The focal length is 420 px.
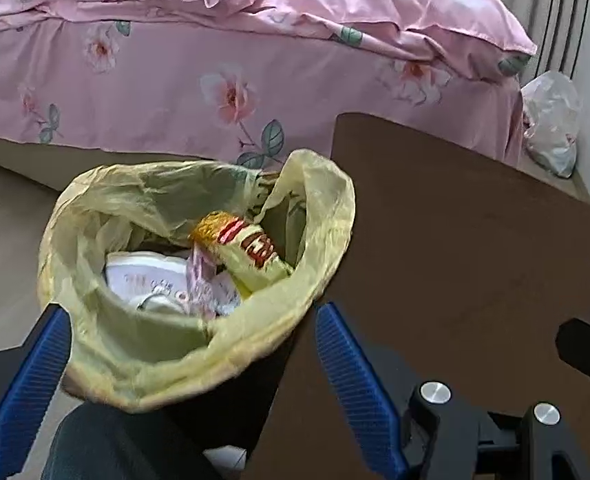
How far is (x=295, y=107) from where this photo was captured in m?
0.677

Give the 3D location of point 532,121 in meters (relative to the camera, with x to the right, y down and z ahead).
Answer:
(1.145, -0.503, 1.698)

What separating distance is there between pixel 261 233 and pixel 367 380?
0.302 m

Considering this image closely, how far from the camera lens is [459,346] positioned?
0.923 ft

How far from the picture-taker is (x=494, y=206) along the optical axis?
44.4 centimetres

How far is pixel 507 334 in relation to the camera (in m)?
0.300

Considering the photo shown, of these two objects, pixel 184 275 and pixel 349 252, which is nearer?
pixel 349 252

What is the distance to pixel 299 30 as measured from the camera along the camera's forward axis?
1.961 ft

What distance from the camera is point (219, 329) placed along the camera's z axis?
25.0 cm

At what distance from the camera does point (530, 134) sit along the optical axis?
1731 millimetres

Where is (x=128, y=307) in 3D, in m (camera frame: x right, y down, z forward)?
(-0.113, 0.048, 0.274)

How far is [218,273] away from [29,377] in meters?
0.320

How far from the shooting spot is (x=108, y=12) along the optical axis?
0.678 m

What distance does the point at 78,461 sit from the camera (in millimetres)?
269

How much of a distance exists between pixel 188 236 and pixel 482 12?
0.502m

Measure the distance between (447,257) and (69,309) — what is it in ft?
0.999

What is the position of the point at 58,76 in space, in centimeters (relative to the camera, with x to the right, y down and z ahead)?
(-52.9, -37.6, 80.2)

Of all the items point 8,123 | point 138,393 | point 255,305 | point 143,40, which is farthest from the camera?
point 8,123

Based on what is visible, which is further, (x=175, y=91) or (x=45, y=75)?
(x=45, y=75)

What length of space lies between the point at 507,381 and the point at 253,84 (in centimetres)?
59.0

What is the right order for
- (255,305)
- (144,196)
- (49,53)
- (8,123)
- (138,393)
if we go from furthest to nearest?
1. (8,123)
2. (49,53)
3. (144,196)
4. (255,305)
5. (138,393)

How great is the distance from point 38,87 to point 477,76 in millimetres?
951

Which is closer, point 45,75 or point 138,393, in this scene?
point 138,393
